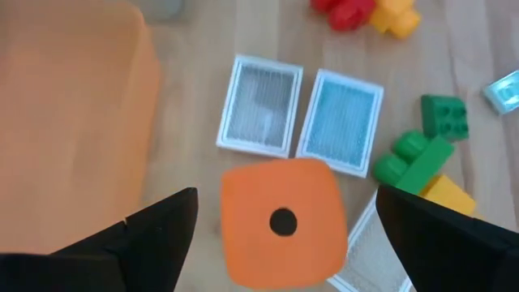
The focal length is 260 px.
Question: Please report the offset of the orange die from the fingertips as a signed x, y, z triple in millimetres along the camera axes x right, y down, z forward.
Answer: (4, 23, 52)

